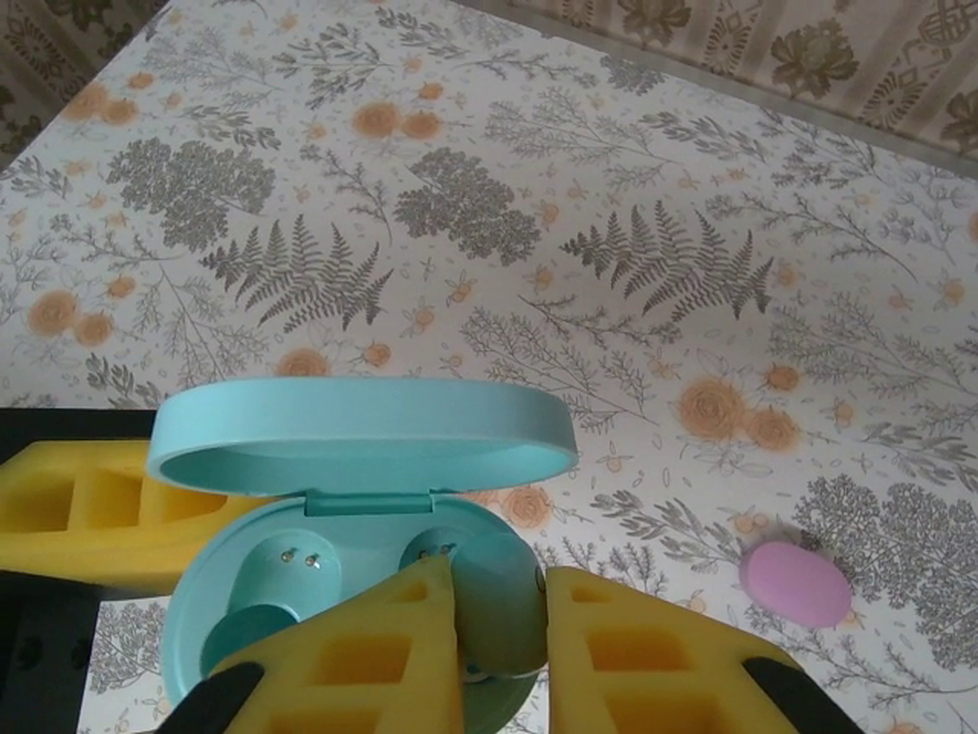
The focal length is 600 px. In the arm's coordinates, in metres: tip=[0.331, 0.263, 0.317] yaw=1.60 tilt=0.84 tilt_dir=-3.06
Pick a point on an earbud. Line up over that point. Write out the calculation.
Earbud: at (497, 577)
Spot straight below the gripper: (501, 594)
Offset right in the picture ≈ 0.000 m
Offset up in the picture ≈ 0.002 m
Picture right, in the arm's axes = (cos(yaw), sin(yaw)) = (cos(1.60), sin(1.60)) = (-0.029, 1.000)
Picture up, in the arm's axes = (-sin(yaw), cos(yaw)) = (-1.000, -0.029)
Move = offset right · picture right + offset up · picture up = 0.000 · (-0.029, 1.000) + 0.002 · (-1.000, -0.029) = (-0.002, 0.000) m
New position = tip + move = (0.331, 0.263) + (-0.002, 0.000) = (0.329, 0.263) m
Distance to move = √((-0.002)² + 0.000²) = 0.002 m
Lined up to begin with (within 0.02 m)? 0.002 < 0.02, so yes
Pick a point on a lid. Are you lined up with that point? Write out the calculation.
Lid: at (266, 436)
Spot straight below the gripper: (501, 594)
Offset right in the picture ≈ -0.024 m
Offset up in the picture ≈ 0.016 m
Picture right, in the arm's axes = (cos(yaw), sin(yaw)) = (cos(1.60), sin(1.60)) = (-0.029, 1.000)
Picture up, in the arm's axes = (-sin(yaw), cos(yaw)) = (-1.000, -0.029)
Move = offset right · picture right + offset up · picture up = -0.024 · (-0.029, 1.000) + 0.016 · (-1.000, -0.029) = (-0.015, -0.024) m
New position = tip + move = (0.331, 0.263) + (-0.015, -0.024) = (0.316, 0.239) m
Distance to move = √((-0.015)² + (-0.024)²) = 0.028 m
Lined up (within 0.02 m)? 0.028 ≥ 0.02, so no
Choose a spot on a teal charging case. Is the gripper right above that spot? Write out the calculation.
Teal charging case: at (369, 462)
Spot straight below the gripper: (501, 594)
Offset right in the picture ≈ -0.021 m
Offset up in the picture ≈ 0.022 m
Picture right, in the arm's axes = (cos(yaw), sin(yaw)) = (cos(1.60), sin(1.60)) = (-0.029, 1.000)
Picture up, in the arm's axes = (-sin(yaw), cos(yaw)) = (-1.000, -0.029)
Move = offset right · picture right + offset up · picture up = -0.021 · (-0.029, 1.000) + 0.022 · (-1.000, -0.029) = (-0.021, -0.022) m
New position = tip + move = (0.331, 0.263) + (-0.021, -0.022) = (0.310, 0.241) m
Distance to move = √((-0.021)² + (-0.022)²) = 0.030 m
Lined up (within 0.02 m)? 0.030 ≥ 0.02, so no
